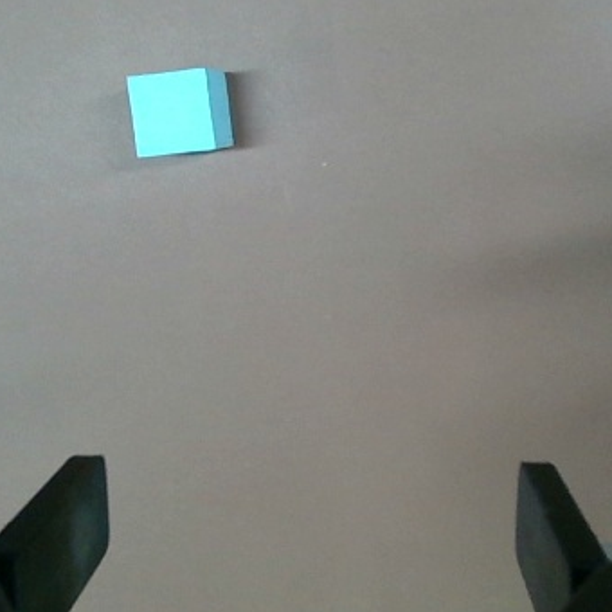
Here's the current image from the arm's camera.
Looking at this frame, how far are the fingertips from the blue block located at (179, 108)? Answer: Approx. 390 mm.
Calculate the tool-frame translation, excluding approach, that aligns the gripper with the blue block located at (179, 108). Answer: 119 mm left / 123 mm up.
